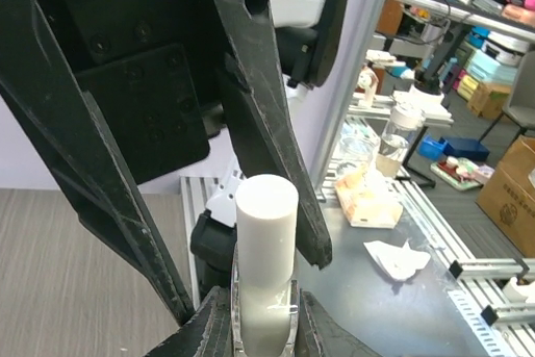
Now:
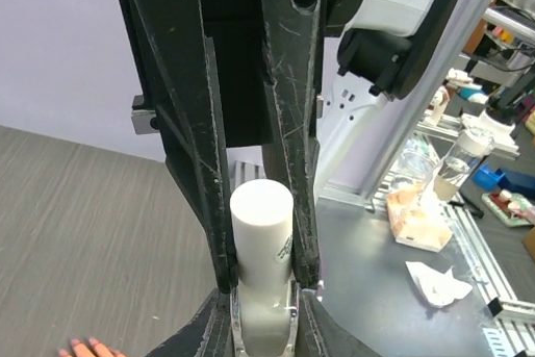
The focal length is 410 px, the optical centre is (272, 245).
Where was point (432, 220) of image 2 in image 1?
[381, 198]
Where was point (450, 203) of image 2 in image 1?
[396, 179]
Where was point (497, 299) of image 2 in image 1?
[456, 261]
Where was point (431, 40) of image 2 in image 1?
[334, 26]
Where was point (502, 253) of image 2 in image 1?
[459, 217]
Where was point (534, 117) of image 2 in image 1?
[464, 83]
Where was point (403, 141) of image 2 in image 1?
[338, 127]
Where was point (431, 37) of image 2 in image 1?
[333, 24]
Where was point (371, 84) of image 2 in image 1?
[288, 78]
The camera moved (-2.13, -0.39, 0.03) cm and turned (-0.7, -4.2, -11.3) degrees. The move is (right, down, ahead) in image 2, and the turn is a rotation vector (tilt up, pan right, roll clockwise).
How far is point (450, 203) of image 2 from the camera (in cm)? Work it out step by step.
Same point in image 1: (396, 179)
Lens distortion: small
Corrected for the turn = (396, 179) rotated by (0.7, 4.2, 11.3) degrees = (441, 201)
Parallax in x = 441 − 450 = -9 px, too small to triangulate
Depth ≈ 100.4 cm
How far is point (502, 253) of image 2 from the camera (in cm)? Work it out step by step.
Same point in image 1: (459, 217)
Lens distortion: small
Corrected for the turn = (459, 217) rotated by (0.7, 4.2, 11.3) degrees = (499, 252)
Parallax in x = 499 − 502 = -3 px, too small to triangulate
Depth ≈ 249.7 cm
